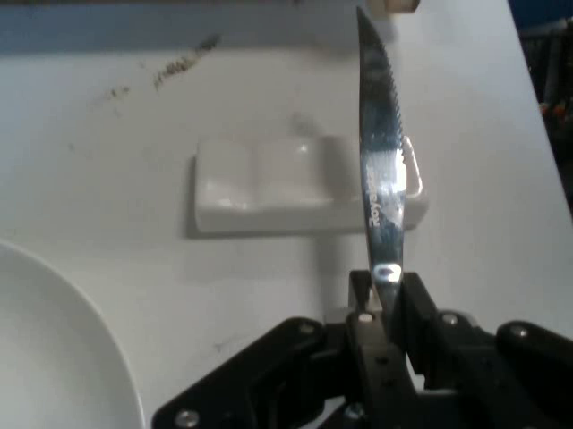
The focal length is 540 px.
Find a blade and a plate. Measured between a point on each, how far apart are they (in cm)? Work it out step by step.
Blade: pixel (380, 151), depth ≈ 18.4 cm
Plate: pixel (63, 349), depth ≈ 20.1 cm
Difference in the image plane ≈ 13.4 cm
Depth difference = 20.1 − 18.4 = 1.7 cm
Distance = √(difference in the image plane² + depth difference²) = √(13.4² + 1.7²) = 13.5 cm
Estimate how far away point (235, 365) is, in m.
0.12
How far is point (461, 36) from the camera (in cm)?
30.8
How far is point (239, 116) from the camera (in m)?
0.27
